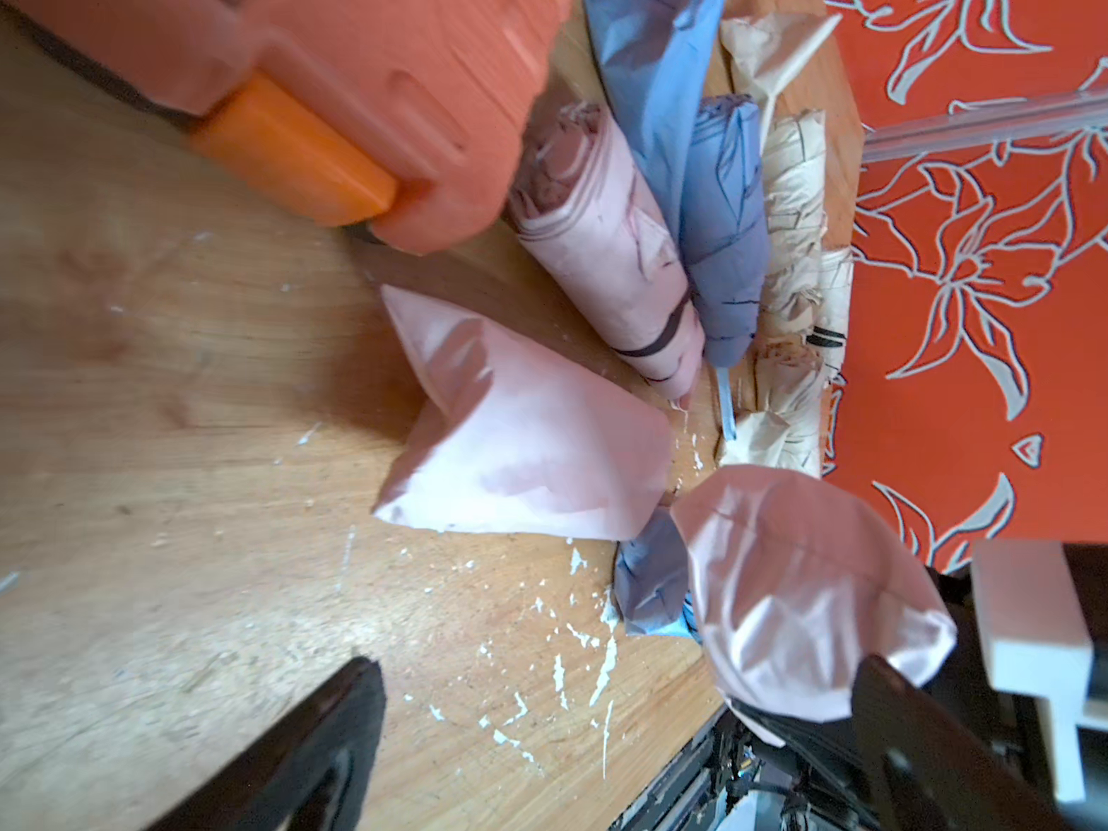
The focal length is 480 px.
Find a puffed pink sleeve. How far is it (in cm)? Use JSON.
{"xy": [796, 587], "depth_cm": 12.4}
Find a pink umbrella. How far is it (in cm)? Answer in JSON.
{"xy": [606, 256], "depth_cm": 19.6}
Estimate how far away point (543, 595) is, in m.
0.251
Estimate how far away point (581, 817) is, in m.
0.299
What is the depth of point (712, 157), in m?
0.273
